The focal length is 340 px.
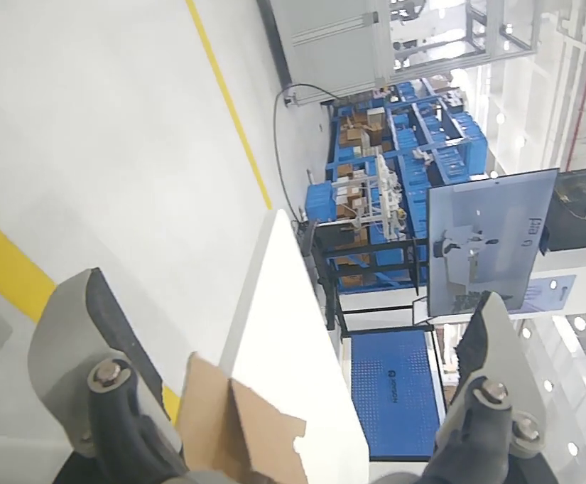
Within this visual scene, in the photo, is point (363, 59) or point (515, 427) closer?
point (515, 427)

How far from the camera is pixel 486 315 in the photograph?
0.106m

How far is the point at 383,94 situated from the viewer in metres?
6.001

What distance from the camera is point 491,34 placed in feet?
9.579

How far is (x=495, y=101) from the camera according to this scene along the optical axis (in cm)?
575.0

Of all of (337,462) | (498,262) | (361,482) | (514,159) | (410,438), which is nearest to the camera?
(337,462)

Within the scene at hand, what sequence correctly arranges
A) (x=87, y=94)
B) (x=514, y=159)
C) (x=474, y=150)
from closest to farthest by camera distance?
(x=87, y=94)
(x=474, y=150)
(x=514, y=159)

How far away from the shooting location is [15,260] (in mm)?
695

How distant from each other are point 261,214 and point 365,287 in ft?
6.675

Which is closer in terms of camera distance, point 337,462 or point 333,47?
point 337,462

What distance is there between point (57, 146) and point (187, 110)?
0.725m

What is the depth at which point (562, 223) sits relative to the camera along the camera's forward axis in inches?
127.22

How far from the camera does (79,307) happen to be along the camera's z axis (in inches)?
3.74

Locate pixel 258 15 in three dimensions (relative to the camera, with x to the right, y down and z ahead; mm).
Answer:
(-261, -1702, 2695)

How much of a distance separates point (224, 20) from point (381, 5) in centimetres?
135.6

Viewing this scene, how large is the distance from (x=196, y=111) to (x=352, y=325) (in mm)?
3368

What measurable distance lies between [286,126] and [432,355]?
116.66 inches

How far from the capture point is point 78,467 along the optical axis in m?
0.077

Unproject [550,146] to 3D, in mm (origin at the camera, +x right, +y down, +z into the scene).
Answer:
(3887, -1467, 5030)

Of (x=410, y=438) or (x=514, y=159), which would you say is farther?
(x=514, y=159)

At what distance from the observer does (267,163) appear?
7.915 feet

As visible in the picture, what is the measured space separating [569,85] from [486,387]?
6341 mm

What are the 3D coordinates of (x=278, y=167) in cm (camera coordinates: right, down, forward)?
(-11.3, -56.4, 267.1)
